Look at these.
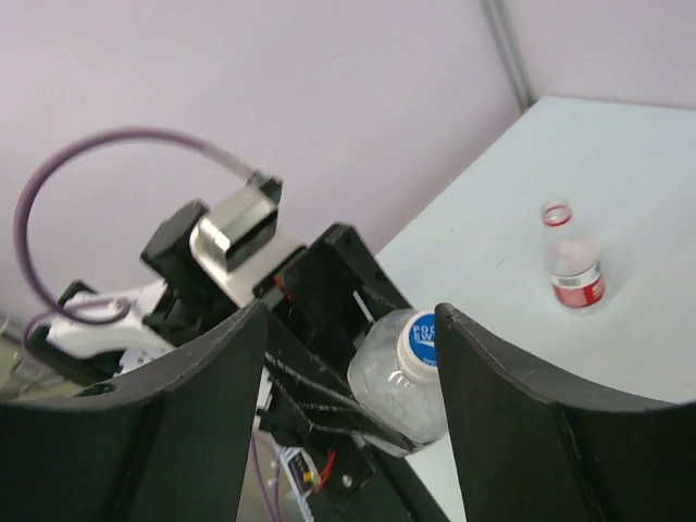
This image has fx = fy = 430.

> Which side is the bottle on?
Right.
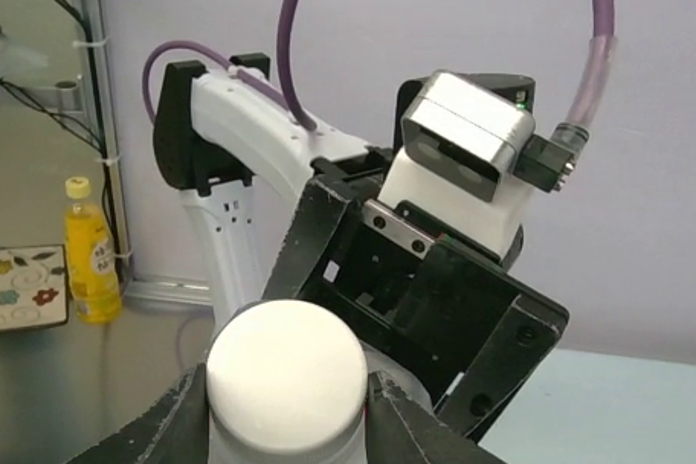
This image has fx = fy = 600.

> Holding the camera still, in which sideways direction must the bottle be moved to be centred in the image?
Right.
